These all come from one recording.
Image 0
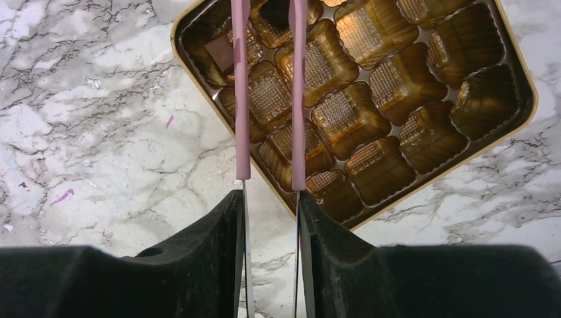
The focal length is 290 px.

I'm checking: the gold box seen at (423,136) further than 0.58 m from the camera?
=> Nope.
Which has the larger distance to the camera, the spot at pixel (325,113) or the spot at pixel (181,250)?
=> The spot at pixel (325,113).
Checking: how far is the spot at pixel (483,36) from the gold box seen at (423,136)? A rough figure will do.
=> 0.08 m.
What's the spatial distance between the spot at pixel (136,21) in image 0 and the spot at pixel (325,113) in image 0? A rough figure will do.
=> 0.16 m.
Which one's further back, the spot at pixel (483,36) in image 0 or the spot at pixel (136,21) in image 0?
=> The spot at pixel (136,21) in image 0.
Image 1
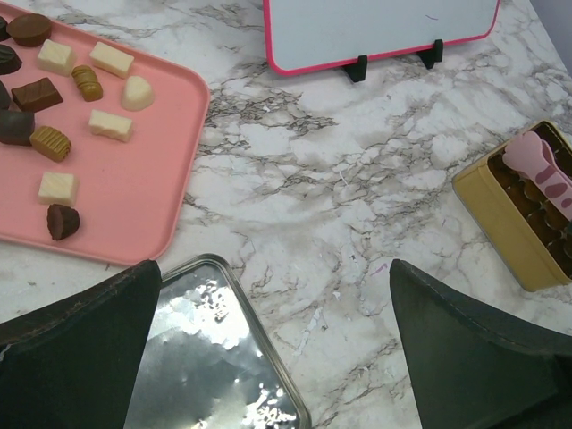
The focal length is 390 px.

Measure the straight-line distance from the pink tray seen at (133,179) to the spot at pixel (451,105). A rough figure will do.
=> 0.46 m.
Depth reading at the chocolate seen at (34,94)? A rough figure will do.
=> 0.34 m.
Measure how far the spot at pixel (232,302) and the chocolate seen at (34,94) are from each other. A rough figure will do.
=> 0.25 m.
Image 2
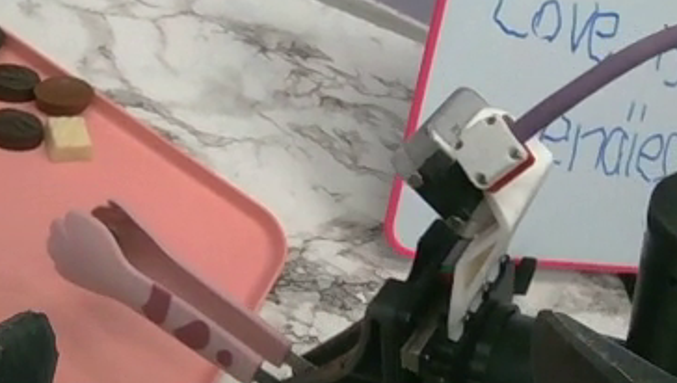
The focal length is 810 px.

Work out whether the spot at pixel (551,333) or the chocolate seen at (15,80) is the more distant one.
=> The chocolate seen at (15,80).
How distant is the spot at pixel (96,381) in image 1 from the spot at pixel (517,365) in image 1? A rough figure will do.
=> 0.10 m.
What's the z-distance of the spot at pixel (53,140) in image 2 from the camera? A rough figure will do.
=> 0.51 m.
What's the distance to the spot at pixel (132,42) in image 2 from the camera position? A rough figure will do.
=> 0.61 m.
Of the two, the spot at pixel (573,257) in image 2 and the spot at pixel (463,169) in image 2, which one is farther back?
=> The spot at pixel (573,257) in image 2.
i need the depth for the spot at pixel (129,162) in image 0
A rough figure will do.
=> 0.25 m.
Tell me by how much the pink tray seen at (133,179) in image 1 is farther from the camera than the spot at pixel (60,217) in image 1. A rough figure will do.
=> 0.05 m.
